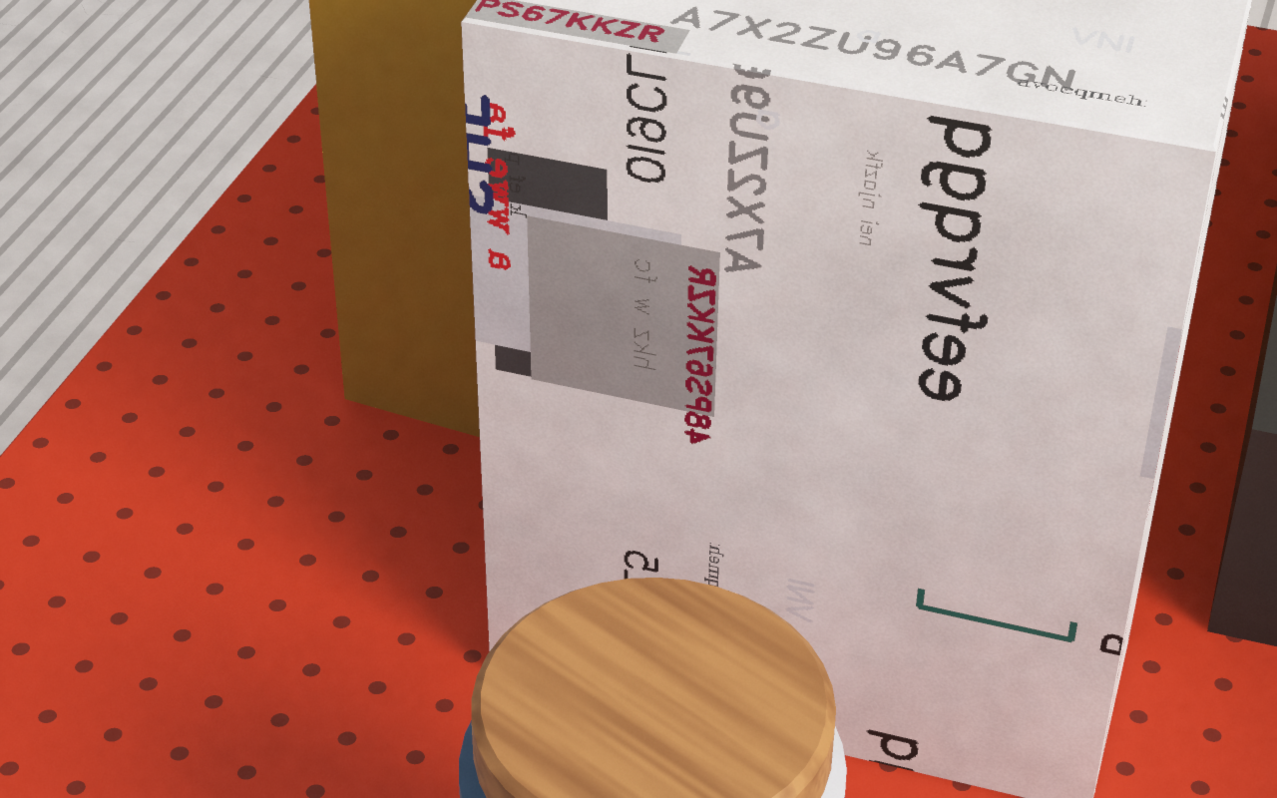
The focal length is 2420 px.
- Tell me the distance from the viewpoint to point (911, 155). (Unit: centimetres)
- Point (911, 155) is at a depth of 52.4 cm.
- Is point (1136, 610) or point (538, 301) the nearer one?
- Comparing point (1136, 610) and point (538, 301), the smaller distance from the camera belongs to point (538, 301).
- Point (1071, 421): less than 100 cm from camera?
- yes
- which is nearer, point (322, 172) or point (1035, 367)
- Looking at point (322, 172) and point (1035, 367), what sits nearer the lens is point (1035, 367).
- What is the Euclidean distance between point (538, 301) and point (757, 712) (centimetres)?
- The distance from point (538, 301) to point (757, 712) is 13.6 cm.
